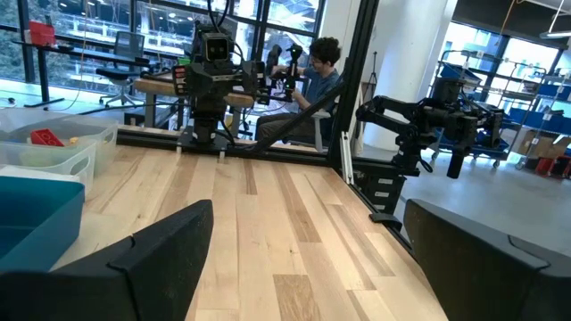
> In this image, is the box at pixel (40, 201) less than 9 inches from the tips of the fingers? Return JSON.
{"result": false}
